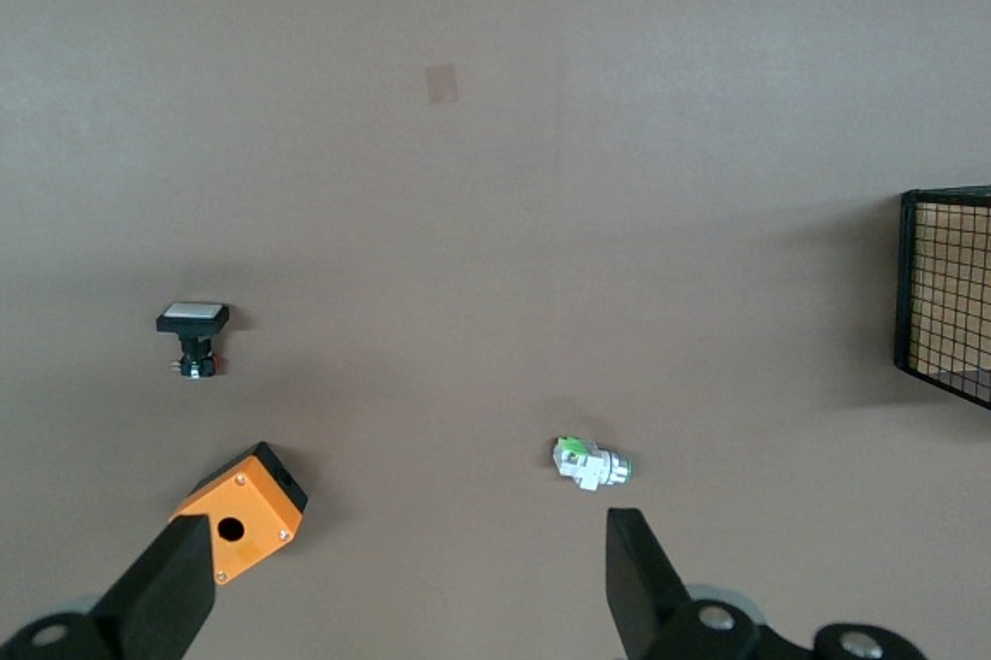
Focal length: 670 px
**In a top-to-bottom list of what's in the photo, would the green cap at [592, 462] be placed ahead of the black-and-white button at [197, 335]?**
no

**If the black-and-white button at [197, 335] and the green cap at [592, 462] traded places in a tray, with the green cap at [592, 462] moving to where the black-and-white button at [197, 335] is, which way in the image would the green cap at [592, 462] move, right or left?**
left

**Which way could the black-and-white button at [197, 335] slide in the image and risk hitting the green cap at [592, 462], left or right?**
right

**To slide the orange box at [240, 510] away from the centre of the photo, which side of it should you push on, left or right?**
right

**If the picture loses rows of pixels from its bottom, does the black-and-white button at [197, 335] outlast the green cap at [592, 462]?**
yes

